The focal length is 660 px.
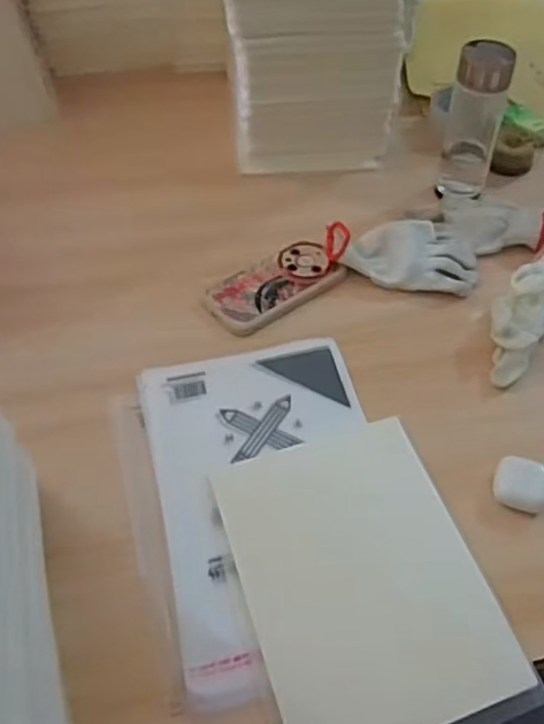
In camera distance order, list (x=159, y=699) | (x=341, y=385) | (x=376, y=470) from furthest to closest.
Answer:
(x=341, y=385), (x=376, y=470), (x=159, y=699)

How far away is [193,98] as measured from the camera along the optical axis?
1.056 metres

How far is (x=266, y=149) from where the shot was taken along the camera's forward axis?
86.3 centimetres

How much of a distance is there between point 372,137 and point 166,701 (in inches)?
27.27

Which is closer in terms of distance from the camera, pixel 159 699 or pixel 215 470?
pixel 159 699

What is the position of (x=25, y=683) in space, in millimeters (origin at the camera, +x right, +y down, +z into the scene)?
(-147, 194, 411)

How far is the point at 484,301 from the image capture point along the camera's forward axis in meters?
0.718

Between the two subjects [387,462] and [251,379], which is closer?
[387,462]

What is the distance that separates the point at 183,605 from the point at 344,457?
0.614 ft

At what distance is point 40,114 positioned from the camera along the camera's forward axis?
39.65 inches

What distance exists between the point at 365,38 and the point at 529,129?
27.6 cm

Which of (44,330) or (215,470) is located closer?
(215,470)

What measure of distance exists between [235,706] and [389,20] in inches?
27.16

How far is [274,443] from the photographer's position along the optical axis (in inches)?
24.31

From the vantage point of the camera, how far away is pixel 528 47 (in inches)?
40.14

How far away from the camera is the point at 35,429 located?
0.610m

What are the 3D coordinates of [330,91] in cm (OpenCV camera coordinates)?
(7.3, -32.7, 80.5)

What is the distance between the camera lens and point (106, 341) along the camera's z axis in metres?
0.685

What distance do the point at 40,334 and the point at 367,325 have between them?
328 millimetres

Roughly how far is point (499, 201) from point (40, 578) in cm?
65.4

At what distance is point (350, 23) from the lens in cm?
73.5

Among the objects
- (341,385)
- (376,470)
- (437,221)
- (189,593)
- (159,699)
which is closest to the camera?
(159,699)

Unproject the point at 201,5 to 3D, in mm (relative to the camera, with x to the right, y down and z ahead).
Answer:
(-93, -490, 933)
